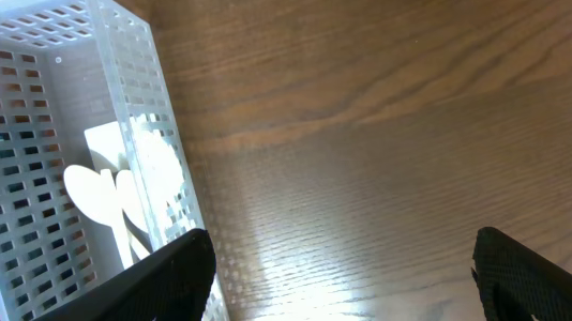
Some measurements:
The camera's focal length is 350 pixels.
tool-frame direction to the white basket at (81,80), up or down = down
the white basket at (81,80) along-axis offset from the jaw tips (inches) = 9.2
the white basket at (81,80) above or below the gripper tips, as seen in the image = above
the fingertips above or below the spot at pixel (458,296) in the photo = above
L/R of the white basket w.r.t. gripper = left
